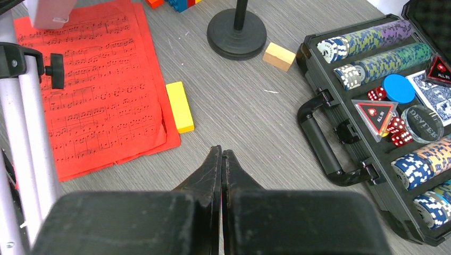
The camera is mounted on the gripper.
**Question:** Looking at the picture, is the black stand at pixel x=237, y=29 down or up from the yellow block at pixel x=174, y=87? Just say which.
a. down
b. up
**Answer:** b

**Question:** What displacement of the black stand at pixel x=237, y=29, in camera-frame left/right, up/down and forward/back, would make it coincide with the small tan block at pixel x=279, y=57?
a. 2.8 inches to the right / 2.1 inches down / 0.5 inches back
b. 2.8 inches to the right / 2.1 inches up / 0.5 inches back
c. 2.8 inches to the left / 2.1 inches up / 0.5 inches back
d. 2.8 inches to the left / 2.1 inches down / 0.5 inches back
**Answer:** a

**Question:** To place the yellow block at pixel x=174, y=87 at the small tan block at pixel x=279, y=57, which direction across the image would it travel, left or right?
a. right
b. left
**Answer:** a

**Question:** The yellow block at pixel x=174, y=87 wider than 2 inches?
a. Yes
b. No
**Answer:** b

